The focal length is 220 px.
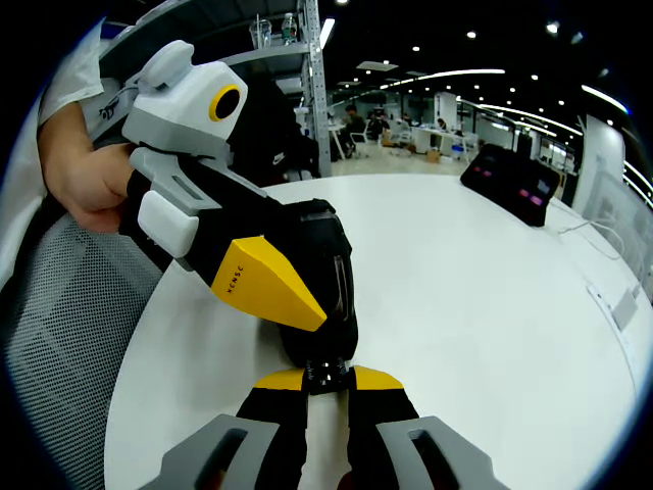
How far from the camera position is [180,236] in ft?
0.236

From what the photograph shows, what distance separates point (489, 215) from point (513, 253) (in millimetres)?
111

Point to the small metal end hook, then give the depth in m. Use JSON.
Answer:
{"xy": [329, 375], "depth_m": 0.106}

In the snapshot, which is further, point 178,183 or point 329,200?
point 329,200

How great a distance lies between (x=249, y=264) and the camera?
0.078 meters

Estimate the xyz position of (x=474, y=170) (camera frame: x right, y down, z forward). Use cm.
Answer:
(34.5, -21.2, 39.5)

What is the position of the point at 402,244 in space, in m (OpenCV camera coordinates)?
(0.083, -0.018, 0.236)

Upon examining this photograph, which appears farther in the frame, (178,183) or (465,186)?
(465,186)

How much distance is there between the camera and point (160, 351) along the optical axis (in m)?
0.134

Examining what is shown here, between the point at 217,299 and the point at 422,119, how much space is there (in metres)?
6.145

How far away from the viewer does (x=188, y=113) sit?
7.2cm

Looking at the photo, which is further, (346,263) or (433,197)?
(433,197)

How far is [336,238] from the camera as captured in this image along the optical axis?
11.4 centimetres

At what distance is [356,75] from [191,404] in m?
6.261

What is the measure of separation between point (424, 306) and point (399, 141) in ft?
16.194

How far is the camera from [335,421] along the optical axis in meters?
0.101

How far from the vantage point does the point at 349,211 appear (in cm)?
31.0

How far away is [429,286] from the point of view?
0.181m
